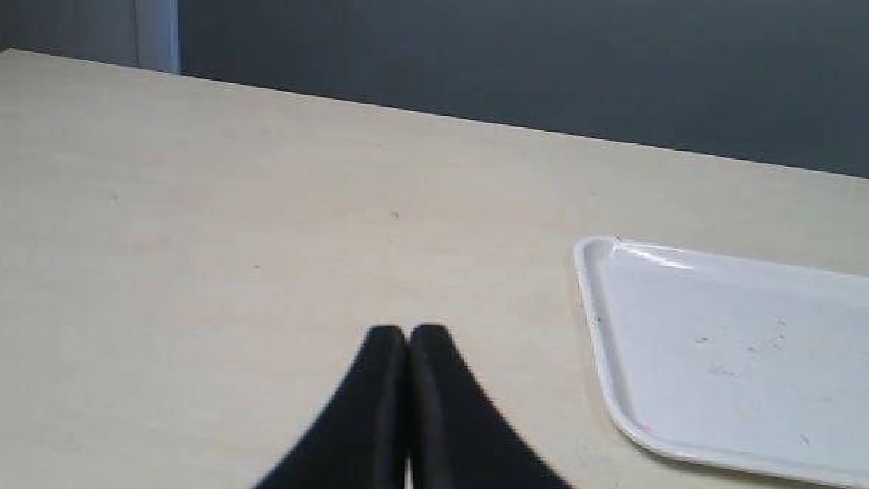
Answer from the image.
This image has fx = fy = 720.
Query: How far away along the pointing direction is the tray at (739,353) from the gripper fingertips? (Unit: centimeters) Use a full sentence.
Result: Projected onto the approach axis, the distance from the fingertips to the tray at (739,353) comes to 27.8 centimeters.
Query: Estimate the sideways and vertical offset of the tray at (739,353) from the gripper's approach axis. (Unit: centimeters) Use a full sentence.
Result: Move the gripper 20.6 centimeters to the right and 17.7 centimeters down.
